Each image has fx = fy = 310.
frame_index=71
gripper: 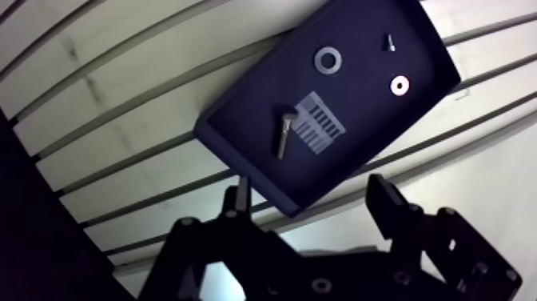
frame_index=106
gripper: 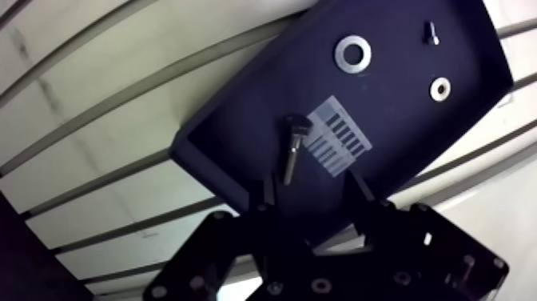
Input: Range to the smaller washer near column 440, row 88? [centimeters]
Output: 18.5 centimeters
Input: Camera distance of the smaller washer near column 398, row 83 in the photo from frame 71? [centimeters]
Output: 25.2 centimeters
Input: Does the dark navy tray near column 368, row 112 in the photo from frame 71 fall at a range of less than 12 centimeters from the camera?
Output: nope
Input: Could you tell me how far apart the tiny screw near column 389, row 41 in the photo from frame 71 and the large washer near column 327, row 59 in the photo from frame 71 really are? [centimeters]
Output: 5.8 centimeters
